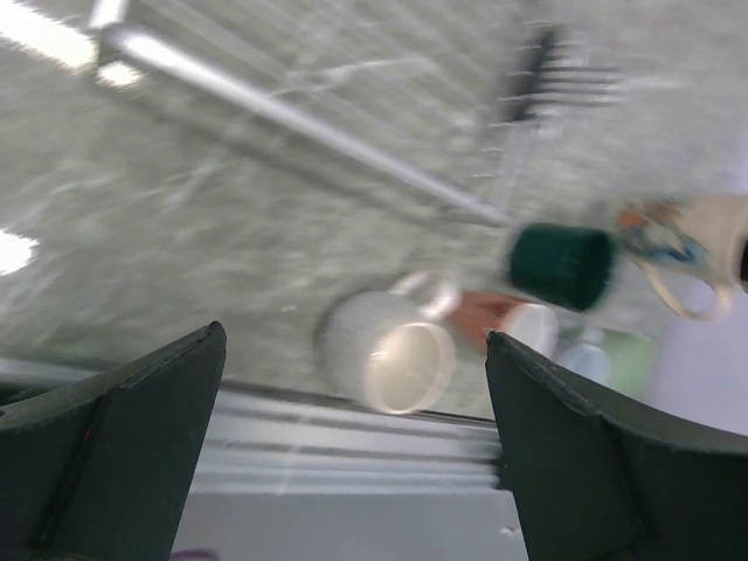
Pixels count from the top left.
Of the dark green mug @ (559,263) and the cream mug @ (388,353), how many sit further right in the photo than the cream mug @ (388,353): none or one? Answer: One.
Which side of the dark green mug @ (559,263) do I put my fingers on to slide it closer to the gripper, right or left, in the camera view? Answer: Right.
